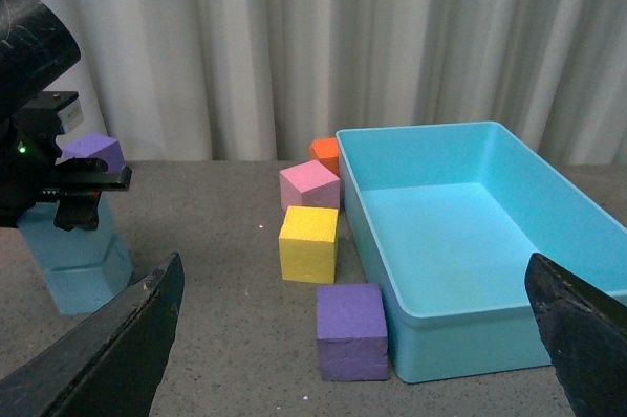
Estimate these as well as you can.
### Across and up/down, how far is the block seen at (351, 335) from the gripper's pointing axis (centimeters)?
It's 2.4 cm right and 21.7 cm down.

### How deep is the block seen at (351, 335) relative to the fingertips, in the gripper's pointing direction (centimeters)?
Close to 15.1 cm.

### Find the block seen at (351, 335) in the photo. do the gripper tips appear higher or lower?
In the photo, the gripper tips appear higher than the block seen at (351, 335).

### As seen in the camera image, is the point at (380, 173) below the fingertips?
No.

